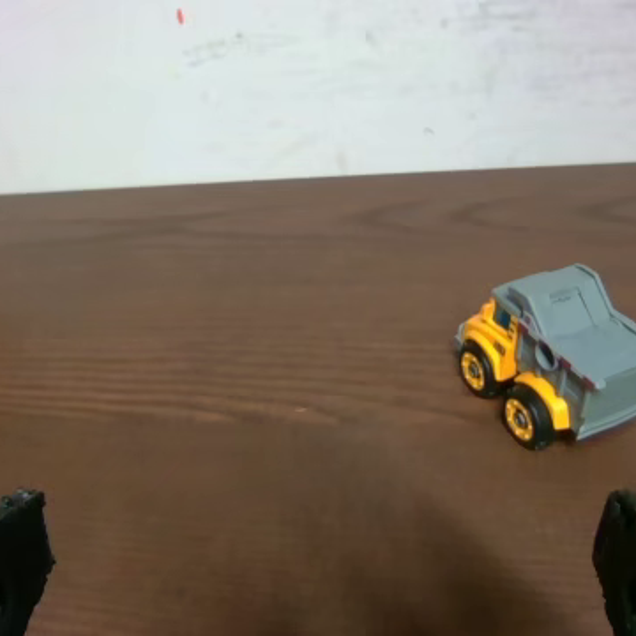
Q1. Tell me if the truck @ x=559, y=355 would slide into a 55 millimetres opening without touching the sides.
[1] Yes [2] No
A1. 2

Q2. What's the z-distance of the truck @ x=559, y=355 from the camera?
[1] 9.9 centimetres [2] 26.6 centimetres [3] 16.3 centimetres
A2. 2

